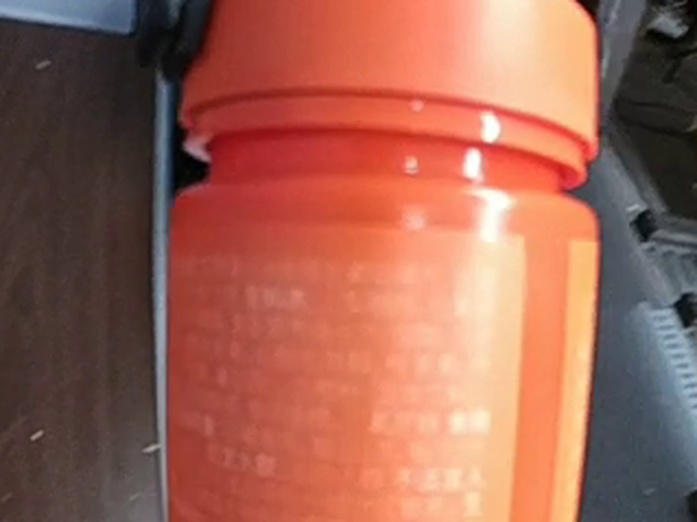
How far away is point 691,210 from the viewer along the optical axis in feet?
8.158

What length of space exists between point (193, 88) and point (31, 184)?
479mm

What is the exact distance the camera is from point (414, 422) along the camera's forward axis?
6.4cm

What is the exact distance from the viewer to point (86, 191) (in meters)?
0.518

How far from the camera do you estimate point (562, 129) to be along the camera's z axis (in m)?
0.072

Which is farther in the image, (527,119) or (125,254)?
(125,254)

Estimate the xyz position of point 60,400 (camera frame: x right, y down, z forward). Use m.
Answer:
(-0.171, 0.082, 0.408)

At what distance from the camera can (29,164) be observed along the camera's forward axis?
511mm

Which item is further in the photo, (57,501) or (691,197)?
(691,197)

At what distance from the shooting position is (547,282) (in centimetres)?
6.8

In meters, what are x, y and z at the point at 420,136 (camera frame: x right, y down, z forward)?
(0.007, -0.011, 0.066)

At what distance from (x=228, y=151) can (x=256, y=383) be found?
0.076 feet

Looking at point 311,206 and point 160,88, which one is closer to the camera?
point 311,206

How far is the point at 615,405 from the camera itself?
1.897ft

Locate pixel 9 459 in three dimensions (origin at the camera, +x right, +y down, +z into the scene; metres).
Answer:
(-0.189, 0.111, 0.372)

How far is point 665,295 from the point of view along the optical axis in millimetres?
710

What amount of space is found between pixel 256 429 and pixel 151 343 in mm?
410

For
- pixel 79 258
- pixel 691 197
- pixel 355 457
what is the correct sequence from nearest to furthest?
pixel 355 457, pixel 79 258, pixel 691 197

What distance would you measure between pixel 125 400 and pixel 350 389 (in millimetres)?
393

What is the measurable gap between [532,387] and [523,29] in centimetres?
3.4

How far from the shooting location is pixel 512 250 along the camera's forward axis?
0.066 metres

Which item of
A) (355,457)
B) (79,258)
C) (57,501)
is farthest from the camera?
(79,258)
